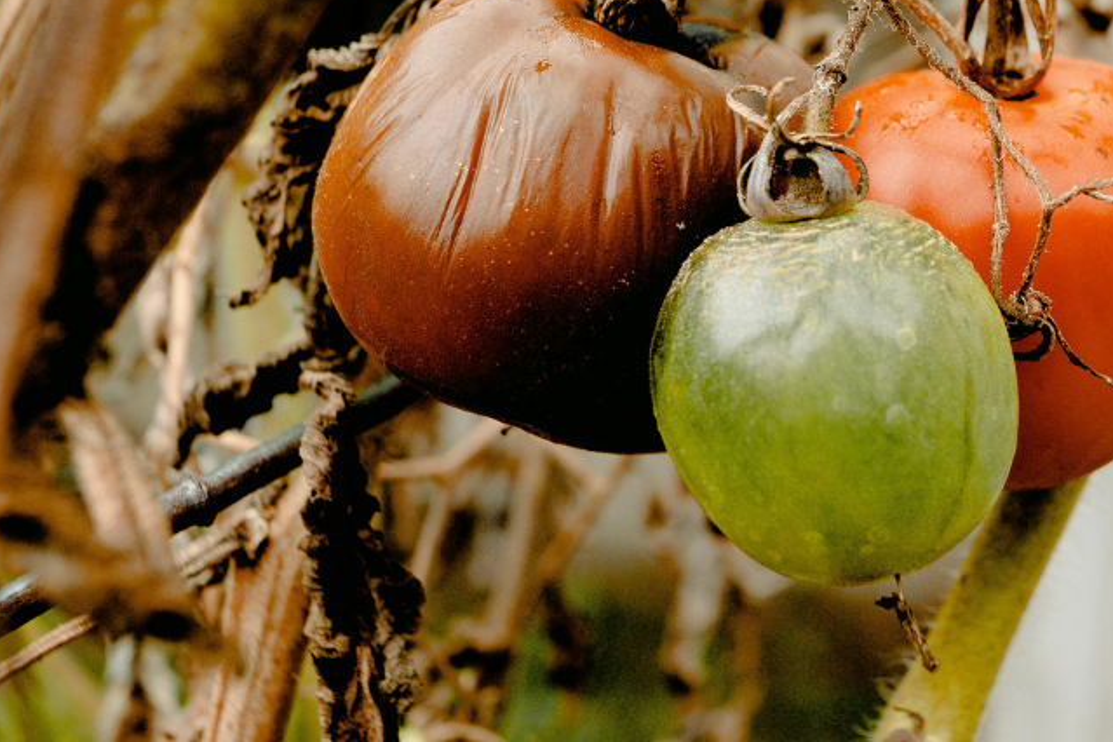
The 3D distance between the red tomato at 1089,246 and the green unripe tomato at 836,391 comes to 7.3cm.
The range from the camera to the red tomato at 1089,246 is 26.6cm.
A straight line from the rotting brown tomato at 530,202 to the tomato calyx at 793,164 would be 3.9cm long.
